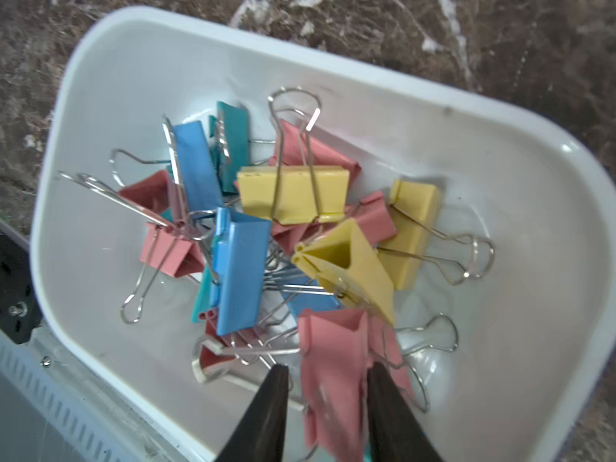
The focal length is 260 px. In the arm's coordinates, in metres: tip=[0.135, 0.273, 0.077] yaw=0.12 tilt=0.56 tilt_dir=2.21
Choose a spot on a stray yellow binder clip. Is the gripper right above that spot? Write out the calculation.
Stray yellow binder clip: pixel (414, 198)
Spot straight below the gripper: (356, 322)
Offset right in the image ~ 0.032 m
Offset up in the image ~ 0.068 m
Image right, in the arm's axes = (cos(yaw), sin(yaw)) = (cos(0.12), sin(0.12)) = (0.993, 0.120)
Image up, in the arm's axes = (-sin(yaw), cos(yaw)) = (-0.120, 0.993)
Move = offset right * image right + offset up * image up = 0.032 * (0.993, 0.120) + 0.068 * (-0.120, 0.993) = (0.024, 0.071) m
Goal = tip + move = (0.135, 0.273) + (0.024, 0.071) = (0.159, 0.344) m
Length of the move = sqrt(0.024**2 + 0.071**2) = 0.075 m
Lined up (within 0.02 m)? 0.075 >= 0.02, so no
